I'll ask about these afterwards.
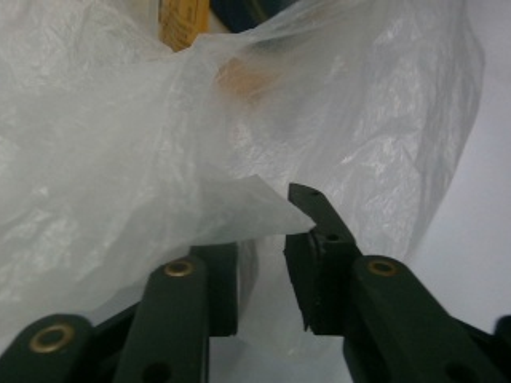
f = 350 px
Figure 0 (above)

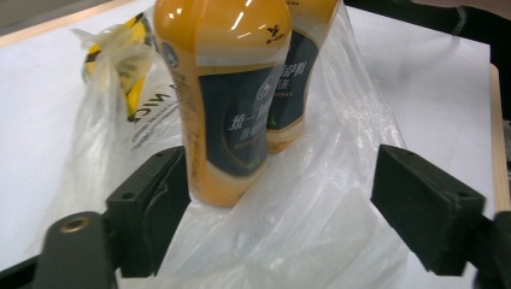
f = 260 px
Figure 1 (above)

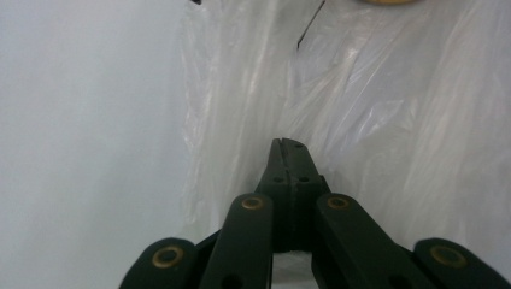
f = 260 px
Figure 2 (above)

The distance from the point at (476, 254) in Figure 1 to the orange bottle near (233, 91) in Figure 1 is 96 millimetres.
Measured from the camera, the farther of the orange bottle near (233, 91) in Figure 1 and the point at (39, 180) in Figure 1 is the point at (39, 180) in Figure 1.
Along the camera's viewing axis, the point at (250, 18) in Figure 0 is 122 millimetres out.
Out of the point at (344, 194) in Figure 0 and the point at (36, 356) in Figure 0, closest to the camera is the point at (36, 356) in Figure 0.
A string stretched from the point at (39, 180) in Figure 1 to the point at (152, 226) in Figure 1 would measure 182 millimetres.
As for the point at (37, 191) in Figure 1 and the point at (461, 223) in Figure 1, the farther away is the point at (37, 191) in Figure 1.
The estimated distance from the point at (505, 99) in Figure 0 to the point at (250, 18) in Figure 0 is 155 millimetres.
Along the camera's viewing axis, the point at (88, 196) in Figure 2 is 136 millimetres out.
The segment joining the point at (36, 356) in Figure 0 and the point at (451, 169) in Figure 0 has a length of 166 millimetres.
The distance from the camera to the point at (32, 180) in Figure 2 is 142 millimetres.
